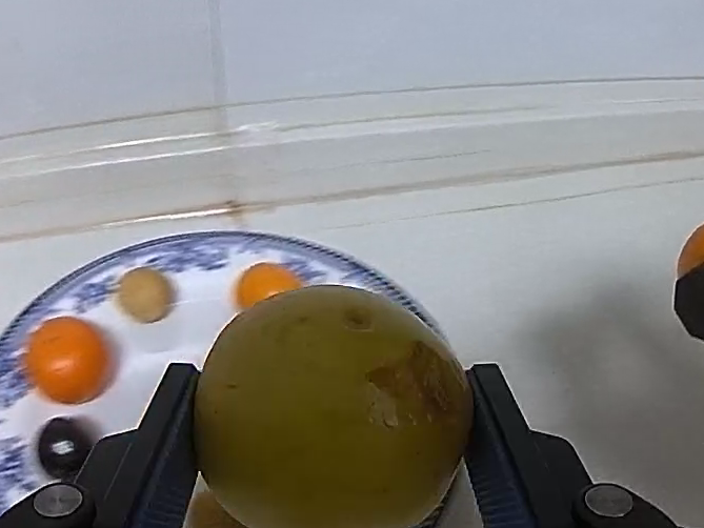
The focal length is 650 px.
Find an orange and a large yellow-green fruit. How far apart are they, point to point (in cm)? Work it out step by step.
Orange: pixel (66, 361), depth ~ 25.3 cm
Large yellow-green fruit: pixel (329, 408), depth ~ 8.9 cm
Gap across the image ~ 11.7 cm
Depth gap = 25.3 - 8.9 = 16.4 cm
Total distance = sqrt(gap across the image**2 + depth gap**2) = sqrt(11.7**2 + 16.4**2) = 20.1 cm
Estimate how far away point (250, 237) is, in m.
0.347
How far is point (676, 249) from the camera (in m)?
0.368
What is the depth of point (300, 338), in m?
0.097
